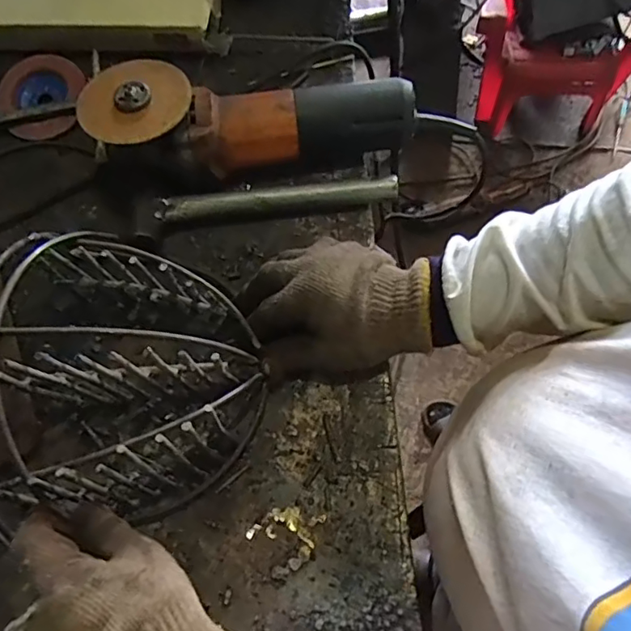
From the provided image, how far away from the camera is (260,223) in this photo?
50.0 centimetres

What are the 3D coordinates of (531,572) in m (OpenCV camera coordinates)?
(0.094, 0.112, 0.237)

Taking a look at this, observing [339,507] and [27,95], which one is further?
[27,95]

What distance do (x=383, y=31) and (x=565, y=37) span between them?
1.745 ft

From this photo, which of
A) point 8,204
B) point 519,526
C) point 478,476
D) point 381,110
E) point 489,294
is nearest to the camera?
point 519,526

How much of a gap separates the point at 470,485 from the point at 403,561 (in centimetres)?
9.9

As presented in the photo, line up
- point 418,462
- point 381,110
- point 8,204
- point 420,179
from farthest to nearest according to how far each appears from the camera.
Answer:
point 420,179 > point 418,462 > point 8,204 > point 381,110

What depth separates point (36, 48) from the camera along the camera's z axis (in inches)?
23.23

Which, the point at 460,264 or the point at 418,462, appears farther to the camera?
the point at 418,462

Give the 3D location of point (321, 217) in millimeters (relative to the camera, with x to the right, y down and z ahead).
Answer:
(6, -90, 501)

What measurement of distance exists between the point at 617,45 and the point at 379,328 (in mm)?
1415

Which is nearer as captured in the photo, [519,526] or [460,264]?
[519,526]

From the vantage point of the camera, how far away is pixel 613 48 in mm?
1401

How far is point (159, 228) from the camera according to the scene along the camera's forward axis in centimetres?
49.3

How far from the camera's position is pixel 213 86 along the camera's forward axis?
565 millimetres

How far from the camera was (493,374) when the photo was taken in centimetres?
38.7

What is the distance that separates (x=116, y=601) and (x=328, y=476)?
16.4 cm

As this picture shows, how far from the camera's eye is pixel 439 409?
50.40 inches

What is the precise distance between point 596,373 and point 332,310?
0.574 feet

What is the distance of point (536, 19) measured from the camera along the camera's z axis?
53.59 inches

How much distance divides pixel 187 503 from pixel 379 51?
5.461ft

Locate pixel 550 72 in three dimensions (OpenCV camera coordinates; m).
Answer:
(0.620, -0.641, 1.435)

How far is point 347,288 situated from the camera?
398mm
